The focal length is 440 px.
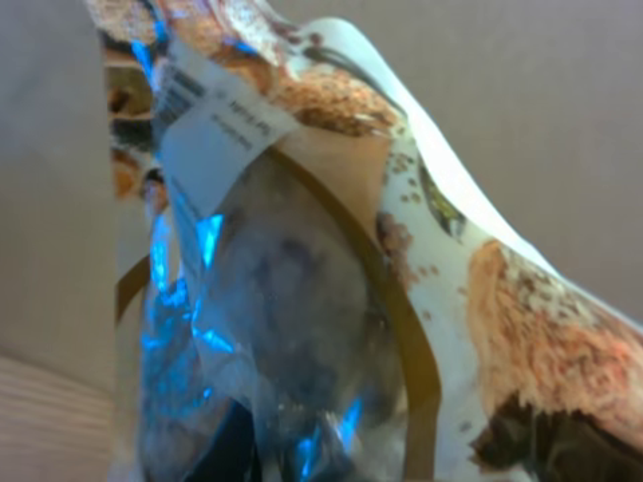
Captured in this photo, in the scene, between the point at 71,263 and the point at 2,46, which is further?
the point at 71,263

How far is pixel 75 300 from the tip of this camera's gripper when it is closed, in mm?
292

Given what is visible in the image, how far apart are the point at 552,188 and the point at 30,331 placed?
455 millimetres

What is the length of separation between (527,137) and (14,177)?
360mm

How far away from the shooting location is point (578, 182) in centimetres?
40.0

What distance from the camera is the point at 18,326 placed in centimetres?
31.9

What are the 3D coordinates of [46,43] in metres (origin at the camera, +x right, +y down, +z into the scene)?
(-0.140, -0.101, 0.205)

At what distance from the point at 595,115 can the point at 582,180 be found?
6.6cm

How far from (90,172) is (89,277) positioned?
0.095 meters

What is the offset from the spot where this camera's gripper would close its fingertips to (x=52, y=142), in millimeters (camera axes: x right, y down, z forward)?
(-147, -92, 144)

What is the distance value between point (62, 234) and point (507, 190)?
35.0 cm

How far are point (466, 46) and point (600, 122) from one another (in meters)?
0.148

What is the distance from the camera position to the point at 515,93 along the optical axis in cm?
31.6

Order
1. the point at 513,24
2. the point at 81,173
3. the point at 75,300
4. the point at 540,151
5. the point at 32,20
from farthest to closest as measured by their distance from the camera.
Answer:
the point at 540,151
the point at 75,300
the point at 513,24
the point at 81,173
the point at 32,20

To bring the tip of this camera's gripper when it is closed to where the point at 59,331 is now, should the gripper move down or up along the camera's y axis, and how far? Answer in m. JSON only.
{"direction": "down", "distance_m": 0.041}

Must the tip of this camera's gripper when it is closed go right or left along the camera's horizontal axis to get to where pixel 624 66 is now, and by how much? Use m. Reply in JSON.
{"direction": "right", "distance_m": 0.221}

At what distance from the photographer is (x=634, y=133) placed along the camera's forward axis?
0.374 m

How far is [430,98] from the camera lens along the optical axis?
0.983 ft

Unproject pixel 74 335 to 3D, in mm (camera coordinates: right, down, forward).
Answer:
(-209, 80, 346)

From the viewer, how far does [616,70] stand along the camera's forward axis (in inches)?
12.84

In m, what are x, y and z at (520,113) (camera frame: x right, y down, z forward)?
(0.143, -0.093, 0.329)

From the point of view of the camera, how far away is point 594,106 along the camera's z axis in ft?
1.126

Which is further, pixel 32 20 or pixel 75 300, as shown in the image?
pixel 75 300

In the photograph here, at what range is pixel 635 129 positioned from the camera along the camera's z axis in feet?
1.216

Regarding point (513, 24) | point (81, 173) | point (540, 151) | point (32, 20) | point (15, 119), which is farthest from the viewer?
point (540, 151)

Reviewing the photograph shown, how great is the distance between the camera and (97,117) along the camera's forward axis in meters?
0.238

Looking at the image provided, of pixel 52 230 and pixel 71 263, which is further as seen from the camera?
pixel 71 263
